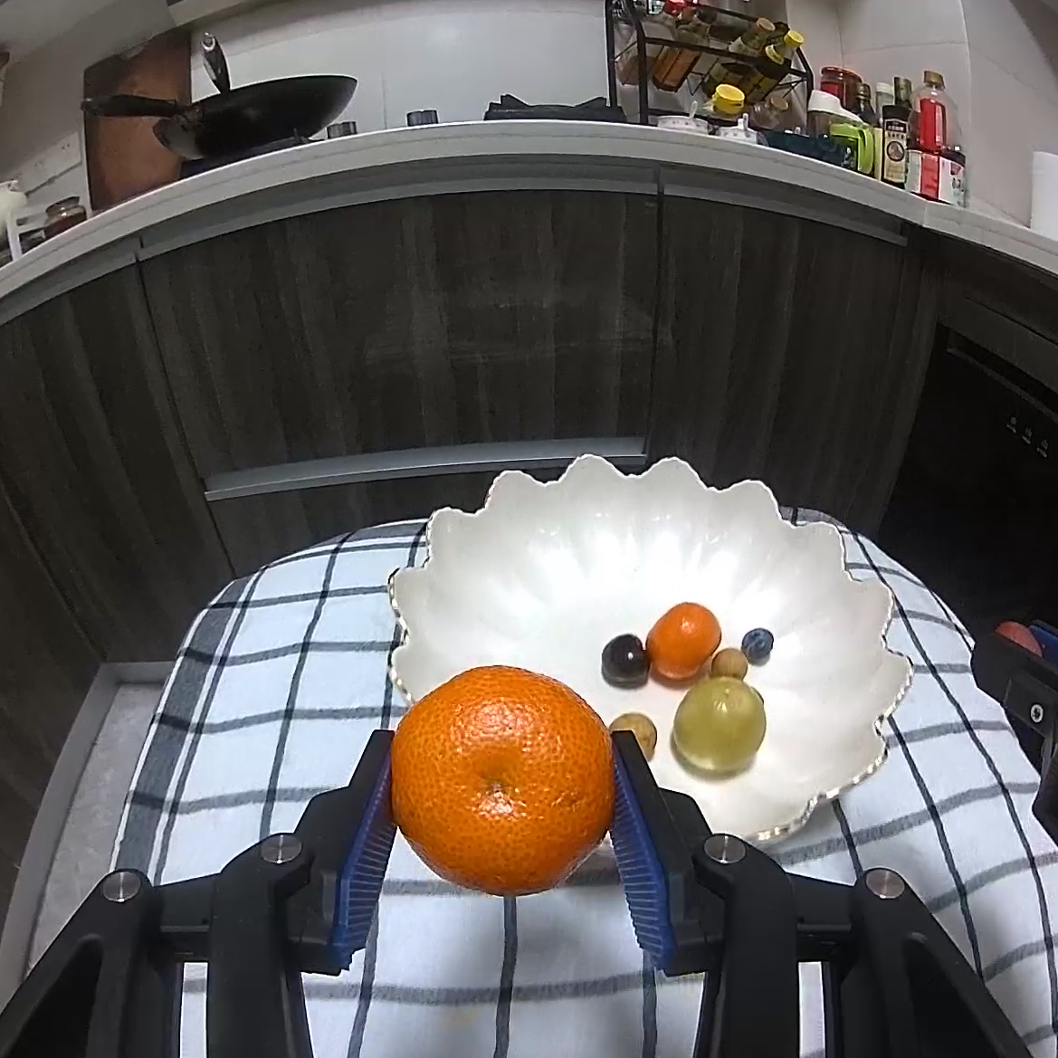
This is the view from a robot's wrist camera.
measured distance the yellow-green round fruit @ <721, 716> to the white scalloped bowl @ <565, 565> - 16.5 cm
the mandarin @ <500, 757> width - 4.1 cm
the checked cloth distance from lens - 18.0 cm
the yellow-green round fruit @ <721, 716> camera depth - 24.3 cm
